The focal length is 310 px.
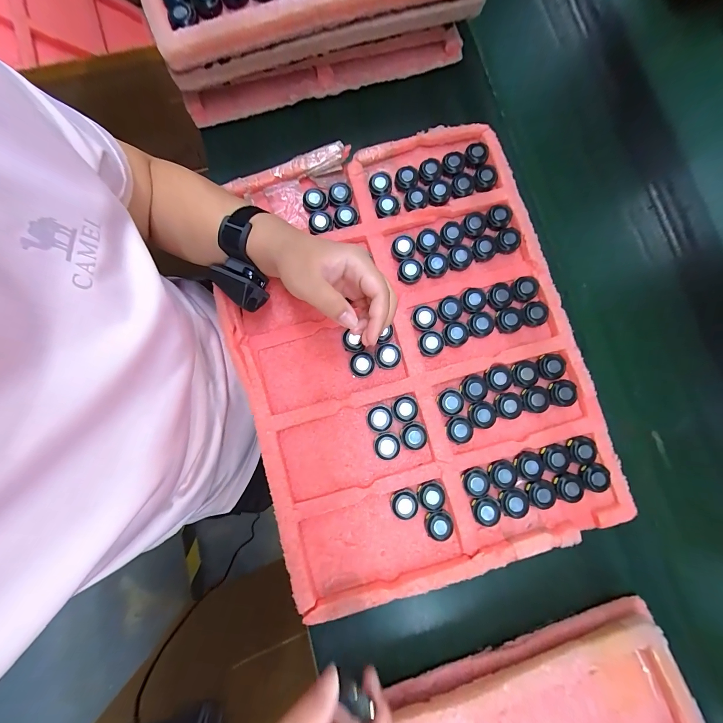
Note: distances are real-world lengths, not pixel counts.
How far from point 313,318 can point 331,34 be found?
0.326 m

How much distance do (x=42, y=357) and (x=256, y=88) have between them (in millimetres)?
431

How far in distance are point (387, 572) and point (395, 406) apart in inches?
6.93

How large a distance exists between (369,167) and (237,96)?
21.0 cm

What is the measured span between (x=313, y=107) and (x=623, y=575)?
0.707 meters

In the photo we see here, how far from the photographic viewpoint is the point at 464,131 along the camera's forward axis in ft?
1.292

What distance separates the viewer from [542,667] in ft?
0.941

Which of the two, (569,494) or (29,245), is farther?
(569,494)

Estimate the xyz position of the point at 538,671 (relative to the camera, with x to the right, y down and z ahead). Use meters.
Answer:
(0.166, 0.289, 0.287)

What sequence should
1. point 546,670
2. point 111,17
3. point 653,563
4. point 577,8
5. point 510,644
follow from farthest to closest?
point 111,17
point 577,8
point 653,563
point 510,644
point 546,670

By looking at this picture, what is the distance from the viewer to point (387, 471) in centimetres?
34.4

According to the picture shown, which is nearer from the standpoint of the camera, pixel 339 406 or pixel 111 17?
pixel 339 406

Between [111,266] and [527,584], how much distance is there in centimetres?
51.1

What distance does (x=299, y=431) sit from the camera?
0.350m

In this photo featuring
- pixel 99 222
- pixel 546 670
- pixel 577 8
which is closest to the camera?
pixel 99 222

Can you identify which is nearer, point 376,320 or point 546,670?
point 376,320

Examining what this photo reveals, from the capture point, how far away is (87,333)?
20.9 centimetres

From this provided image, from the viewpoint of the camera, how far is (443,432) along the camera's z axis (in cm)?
34.3

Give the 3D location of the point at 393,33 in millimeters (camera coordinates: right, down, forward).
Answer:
(40, -414, 388)

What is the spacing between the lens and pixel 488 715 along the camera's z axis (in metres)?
0.277

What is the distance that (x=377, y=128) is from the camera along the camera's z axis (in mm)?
477

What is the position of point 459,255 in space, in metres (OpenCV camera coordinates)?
(0.117, -0.126, 0.368)

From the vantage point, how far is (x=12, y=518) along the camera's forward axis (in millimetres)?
163
